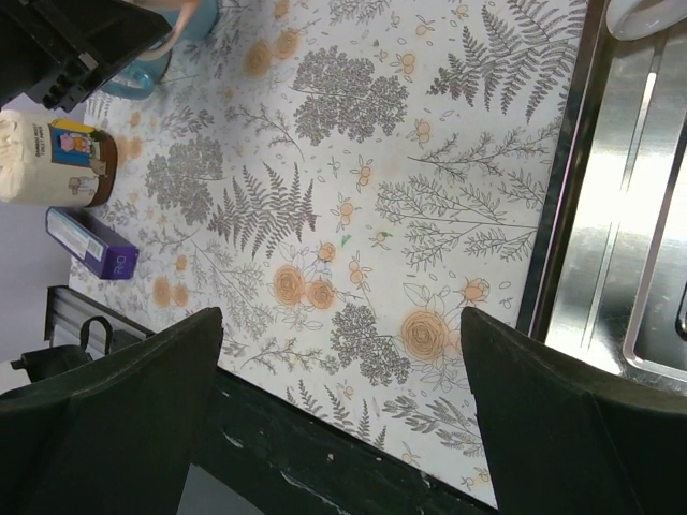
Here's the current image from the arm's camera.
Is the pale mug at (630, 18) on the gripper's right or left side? right
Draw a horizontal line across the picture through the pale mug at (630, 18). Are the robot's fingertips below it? yes
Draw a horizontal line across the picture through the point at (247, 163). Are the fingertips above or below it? below
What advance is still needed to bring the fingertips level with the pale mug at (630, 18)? 7.7 in
